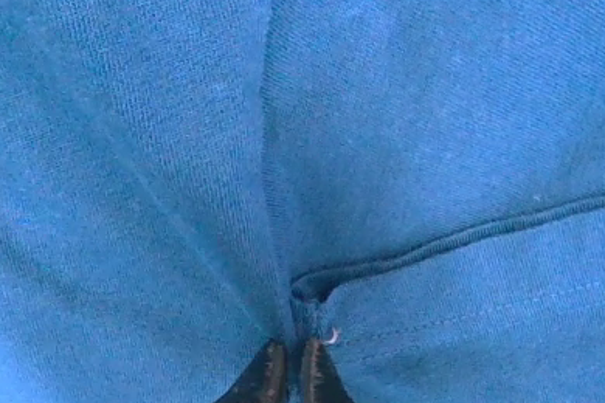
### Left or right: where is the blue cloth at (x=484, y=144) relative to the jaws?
right

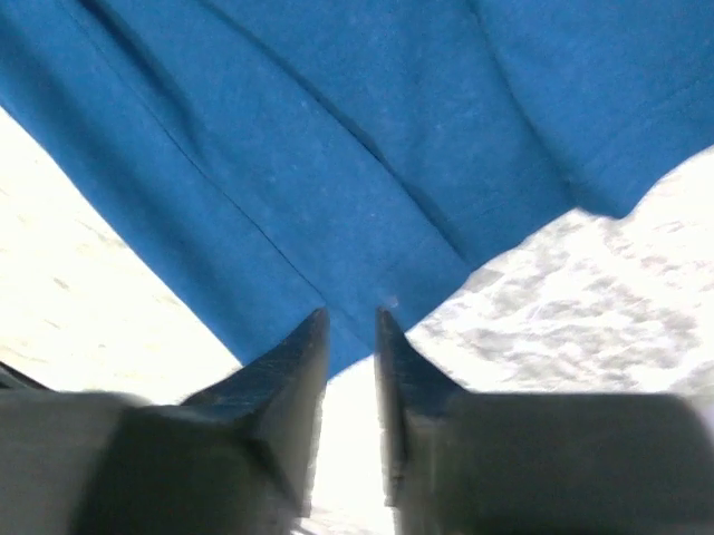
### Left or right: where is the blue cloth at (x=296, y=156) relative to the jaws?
left

